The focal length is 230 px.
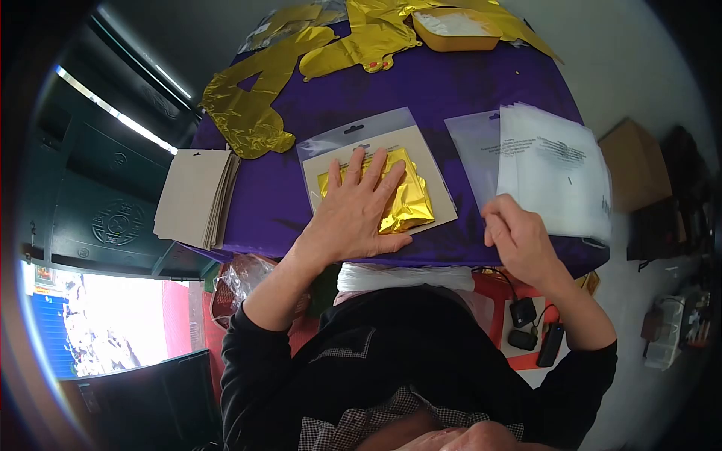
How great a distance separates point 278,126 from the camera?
0.368 m

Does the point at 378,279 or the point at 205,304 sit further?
the point at 205,304

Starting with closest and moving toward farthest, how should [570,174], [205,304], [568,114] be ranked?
1. [570,174]
2. [568,114]
3. [205,304]

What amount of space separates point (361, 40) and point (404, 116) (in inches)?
9.85

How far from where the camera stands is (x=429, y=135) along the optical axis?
340 millimetres

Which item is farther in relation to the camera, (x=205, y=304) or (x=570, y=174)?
(x=205, y=304)

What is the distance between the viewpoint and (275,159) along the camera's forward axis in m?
0.360

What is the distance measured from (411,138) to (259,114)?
303mm

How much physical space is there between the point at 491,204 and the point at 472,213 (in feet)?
0.212

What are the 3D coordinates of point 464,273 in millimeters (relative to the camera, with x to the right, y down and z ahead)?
(225, 112, 537)

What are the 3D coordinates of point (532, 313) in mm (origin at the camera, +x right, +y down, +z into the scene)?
(470, 251, 535)

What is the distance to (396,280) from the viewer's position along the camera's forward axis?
0.492 m

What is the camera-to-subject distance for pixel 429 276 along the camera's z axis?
0.512 meters

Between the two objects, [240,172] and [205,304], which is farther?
[205,304]

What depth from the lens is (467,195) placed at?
318 mm

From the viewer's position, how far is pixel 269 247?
1.096ft

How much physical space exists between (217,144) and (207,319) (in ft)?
4.146

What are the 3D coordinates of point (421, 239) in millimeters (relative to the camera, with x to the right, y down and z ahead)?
(65, 14, 315)

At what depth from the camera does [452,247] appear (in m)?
0.311

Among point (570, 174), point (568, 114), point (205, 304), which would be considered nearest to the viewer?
point (570, 174)

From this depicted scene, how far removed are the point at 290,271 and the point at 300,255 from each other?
0.027 meters

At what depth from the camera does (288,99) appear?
382 mm

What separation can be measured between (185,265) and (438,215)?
1279 mm
